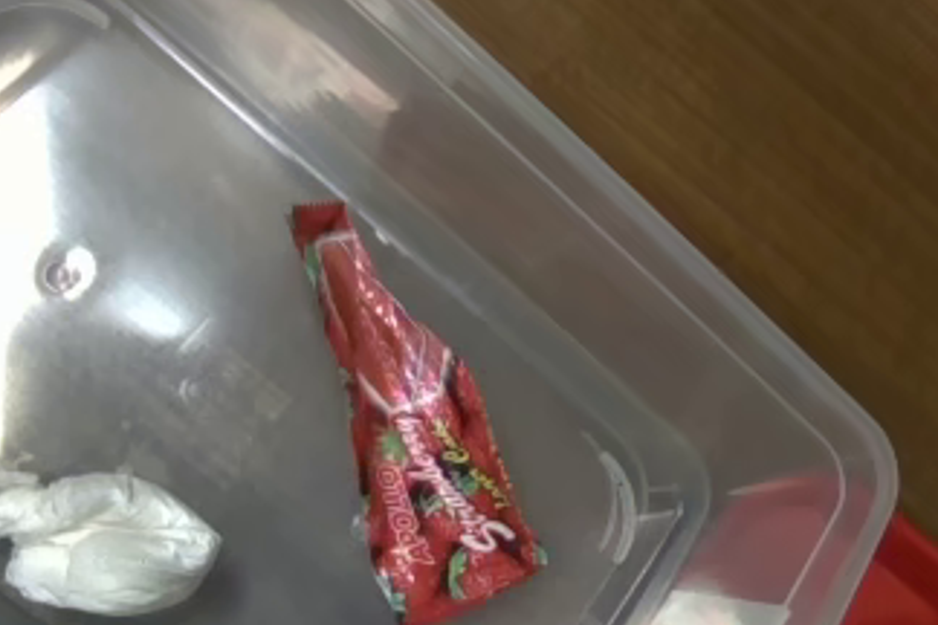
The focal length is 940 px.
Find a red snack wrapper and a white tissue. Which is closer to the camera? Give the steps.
Red snack wrapper: at (453, 539), depth ≈ 29.6 cm
White tissue: at (111, 545), depth ≈ 24.6 cm
Compare the depths: 24.6 < 29.6
Answer: white tissue
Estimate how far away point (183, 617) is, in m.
0.279
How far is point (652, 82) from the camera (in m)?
0.373
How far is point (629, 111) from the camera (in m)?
0.367
